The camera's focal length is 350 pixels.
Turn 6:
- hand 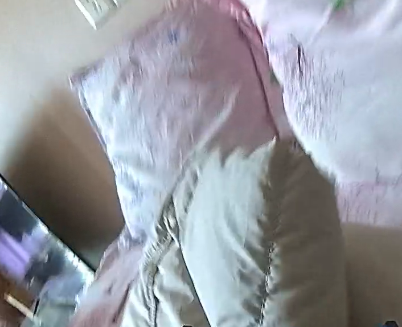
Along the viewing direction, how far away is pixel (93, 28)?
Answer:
Around 0.692 m.
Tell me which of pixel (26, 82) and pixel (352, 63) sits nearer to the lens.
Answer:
That would be pixel (352, 63).
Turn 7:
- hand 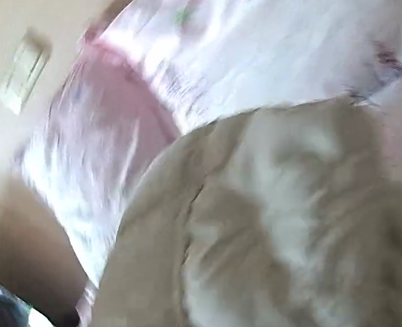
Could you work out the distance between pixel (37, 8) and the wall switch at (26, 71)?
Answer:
Roughly 0.144 m in a straight line.
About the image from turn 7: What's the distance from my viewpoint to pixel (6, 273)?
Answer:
About 1.104 m.
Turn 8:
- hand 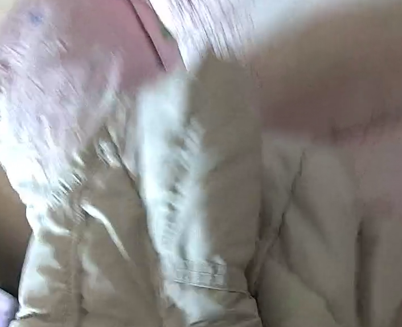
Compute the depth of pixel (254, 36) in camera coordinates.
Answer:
Estimated at 0.267 m.
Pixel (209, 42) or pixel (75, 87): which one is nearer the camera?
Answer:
Pixel (209, 42), by the look of it.
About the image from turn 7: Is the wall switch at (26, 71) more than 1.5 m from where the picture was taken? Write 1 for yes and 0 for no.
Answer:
0
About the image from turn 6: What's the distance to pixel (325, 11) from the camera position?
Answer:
I'd estimate 0.356 m.
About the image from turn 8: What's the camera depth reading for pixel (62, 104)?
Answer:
Close to 0.402 m.
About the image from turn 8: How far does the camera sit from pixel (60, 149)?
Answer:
It's about 0.428 m away.
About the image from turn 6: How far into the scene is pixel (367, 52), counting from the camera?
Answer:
Its depth is about 0.345 m.
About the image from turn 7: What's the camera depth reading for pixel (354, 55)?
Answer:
That's 0.367 m.
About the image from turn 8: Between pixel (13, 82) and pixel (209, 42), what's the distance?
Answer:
roughly 0.287 m
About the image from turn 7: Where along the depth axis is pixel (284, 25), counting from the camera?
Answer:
About 0.385 m from the camera.
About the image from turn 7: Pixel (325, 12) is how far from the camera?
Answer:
Pixel (325, 12) sits about 0.351 m away.
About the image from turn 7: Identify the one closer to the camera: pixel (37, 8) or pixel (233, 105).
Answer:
Pixel (233, 105) is closest.
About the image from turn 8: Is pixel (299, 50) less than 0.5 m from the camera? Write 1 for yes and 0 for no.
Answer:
1
